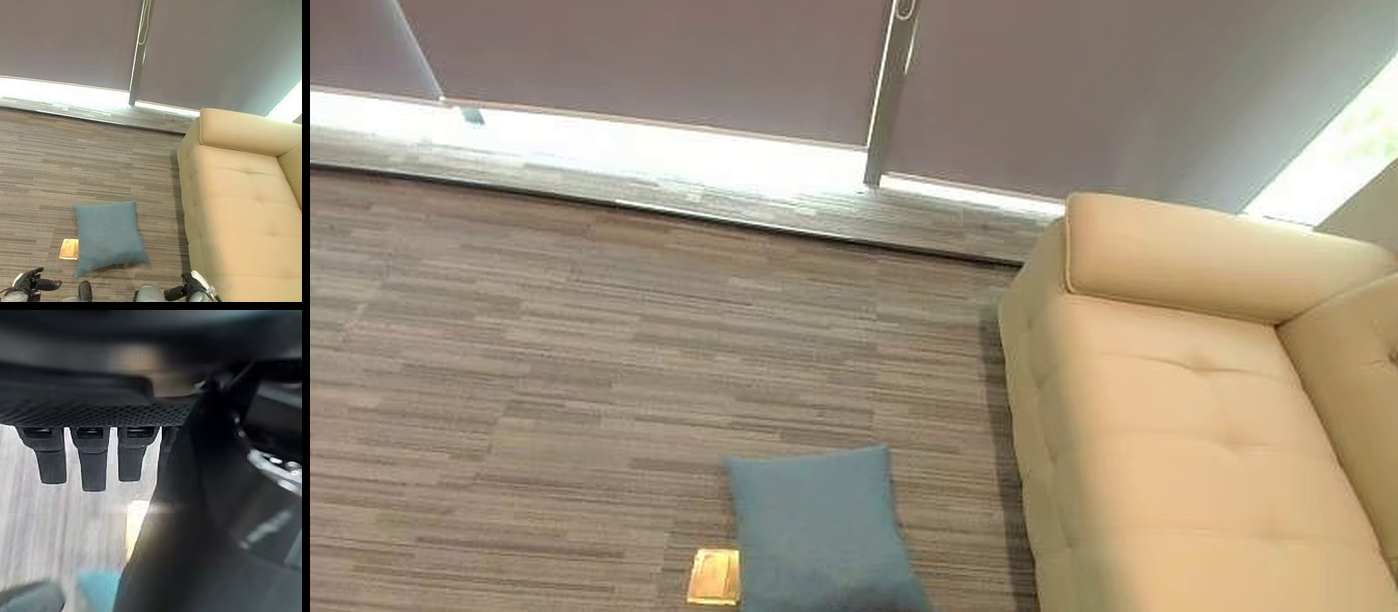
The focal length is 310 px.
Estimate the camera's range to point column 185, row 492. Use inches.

roughly 2.7in

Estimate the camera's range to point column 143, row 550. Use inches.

roughly 3.2in

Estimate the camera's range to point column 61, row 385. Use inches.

roughly 2.5in

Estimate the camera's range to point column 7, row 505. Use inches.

roughly 22.4in

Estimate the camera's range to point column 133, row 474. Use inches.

roughly 6.7in

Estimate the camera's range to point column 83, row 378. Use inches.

roughly 2.4in

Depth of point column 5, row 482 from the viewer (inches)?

roughly 22.5in

